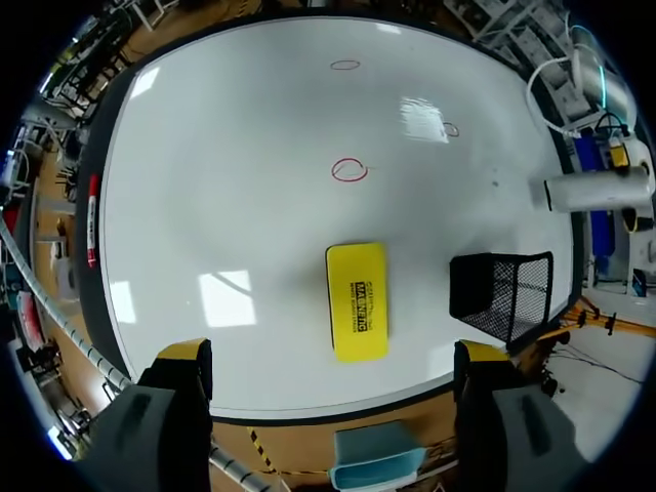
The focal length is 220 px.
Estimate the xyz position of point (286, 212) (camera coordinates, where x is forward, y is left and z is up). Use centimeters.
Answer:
(19.8, 4.4, 3.6)

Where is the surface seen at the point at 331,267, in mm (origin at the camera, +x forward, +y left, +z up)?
(179, 1, -13)

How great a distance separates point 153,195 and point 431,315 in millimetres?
348

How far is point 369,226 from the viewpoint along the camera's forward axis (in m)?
0.206

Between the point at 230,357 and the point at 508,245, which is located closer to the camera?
the point at 230,357

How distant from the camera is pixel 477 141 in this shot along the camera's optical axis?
0.221m

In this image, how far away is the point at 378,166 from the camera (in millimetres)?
207

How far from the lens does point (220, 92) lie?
18.7cm

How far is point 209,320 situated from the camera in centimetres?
19.1

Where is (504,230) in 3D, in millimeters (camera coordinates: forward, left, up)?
(226, -235, 28)

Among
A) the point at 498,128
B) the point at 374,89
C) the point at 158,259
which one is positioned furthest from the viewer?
the point at 498,128

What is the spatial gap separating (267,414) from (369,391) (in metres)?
0.129

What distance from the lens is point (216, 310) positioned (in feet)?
0.629

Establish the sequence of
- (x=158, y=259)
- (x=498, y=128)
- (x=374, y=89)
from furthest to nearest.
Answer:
(x=498, y=128)
(x=374, y=89)
(x=158, y=259)

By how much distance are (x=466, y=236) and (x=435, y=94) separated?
0.197 m

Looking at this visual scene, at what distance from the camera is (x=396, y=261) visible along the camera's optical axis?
210 mm

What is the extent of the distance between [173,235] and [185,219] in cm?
2.2

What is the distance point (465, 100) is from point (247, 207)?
1.105 feet

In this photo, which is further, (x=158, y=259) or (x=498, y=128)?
(x=498, y=128)

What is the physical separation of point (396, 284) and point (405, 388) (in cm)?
13.8

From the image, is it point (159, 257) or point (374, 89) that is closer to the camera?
point (159, 257)

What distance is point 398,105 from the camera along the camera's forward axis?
20.9 cm

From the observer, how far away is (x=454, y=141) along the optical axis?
216 millimetres
